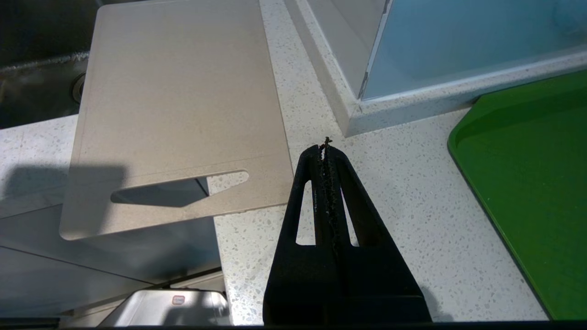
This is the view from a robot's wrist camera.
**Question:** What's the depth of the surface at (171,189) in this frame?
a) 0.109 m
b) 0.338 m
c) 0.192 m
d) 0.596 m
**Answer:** b)

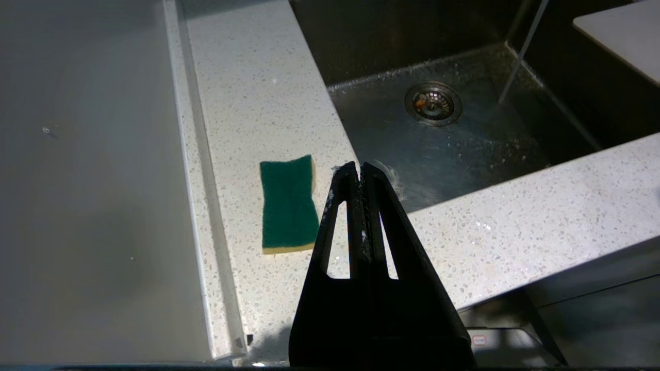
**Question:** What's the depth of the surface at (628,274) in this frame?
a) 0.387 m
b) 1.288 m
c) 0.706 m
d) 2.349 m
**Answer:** c)

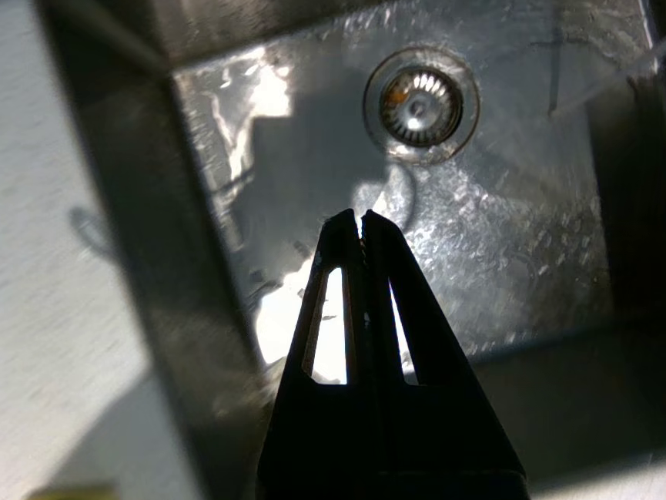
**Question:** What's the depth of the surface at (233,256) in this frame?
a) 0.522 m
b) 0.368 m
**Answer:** a)

